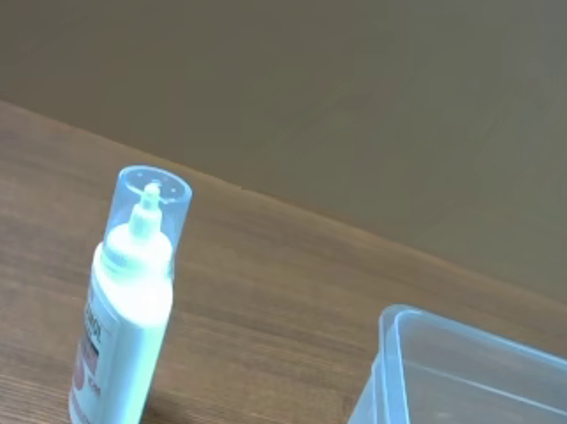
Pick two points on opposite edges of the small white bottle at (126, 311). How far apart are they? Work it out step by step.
True size ≈ 3.5 cm
Endpoints: (85, 305), (169, 319)
Size in pixels = √((169 − 85)² + (319 − 305)²) = 85 px
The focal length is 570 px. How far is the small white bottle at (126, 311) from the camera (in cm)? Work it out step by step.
Depth = focal length × true size ÷ size in pixels = 570 × 3.5 ÷ 85 = 23.5 cm
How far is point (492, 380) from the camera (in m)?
0.333
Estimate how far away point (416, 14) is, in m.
0.516
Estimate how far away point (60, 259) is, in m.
0.391
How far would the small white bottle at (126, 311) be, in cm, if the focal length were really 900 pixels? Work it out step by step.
Depth = focal length × true size ÷ size in pixels = 900 × 3.5 ÷ 85 = 37.1 cm
